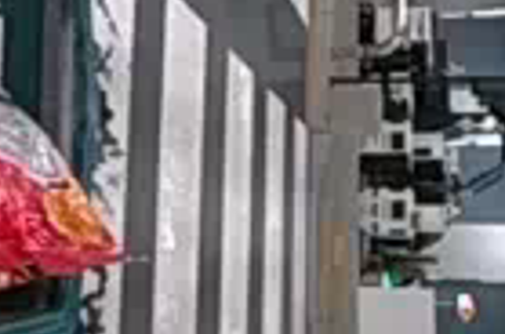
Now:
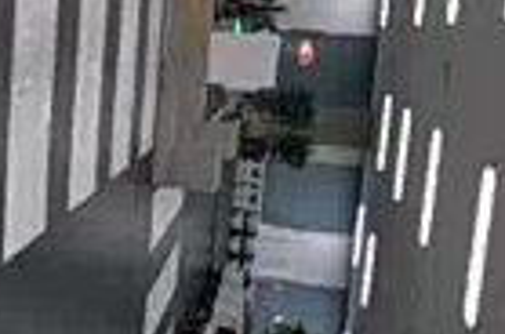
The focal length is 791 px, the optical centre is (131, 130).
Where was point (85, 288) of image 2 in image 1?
out of view
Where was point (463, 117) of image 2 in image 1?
out of view
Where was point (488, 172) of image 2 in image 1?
out of view
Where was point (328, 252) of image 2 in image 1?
out of view
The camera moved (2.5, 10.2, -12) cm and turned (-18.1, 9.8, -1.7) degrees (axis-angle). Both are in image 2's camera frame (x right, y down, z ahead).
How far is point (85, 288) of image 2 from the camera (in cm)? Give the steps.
Match in image 1: out of view, so can't triangulate
Estimated depth ≈ 477.6 cm
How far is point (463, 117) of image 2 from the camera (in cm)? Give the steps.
Match in image 1: out of view, so can't triangulate
Estimated depth ≈ 724.0 cm
